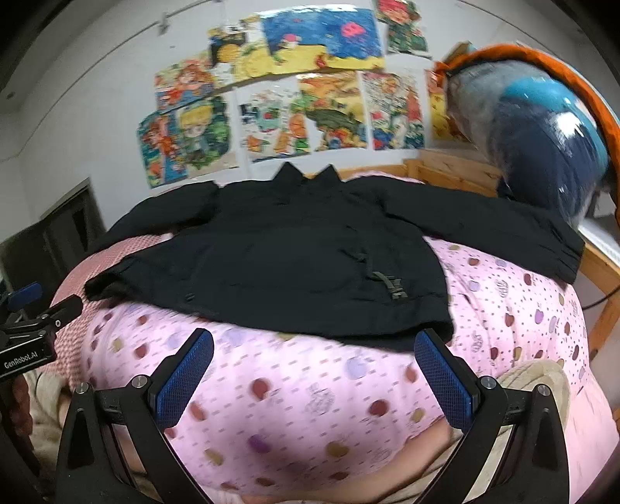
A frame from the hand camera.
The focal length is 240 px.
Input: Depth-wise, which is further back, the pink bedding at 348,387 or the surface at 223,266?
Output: the surface at 223,266
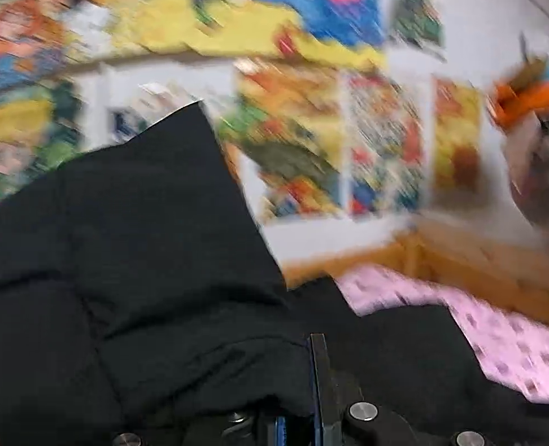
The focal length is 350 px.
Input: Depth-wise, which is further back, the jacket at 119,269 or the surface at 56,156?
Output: the surface at 56,156
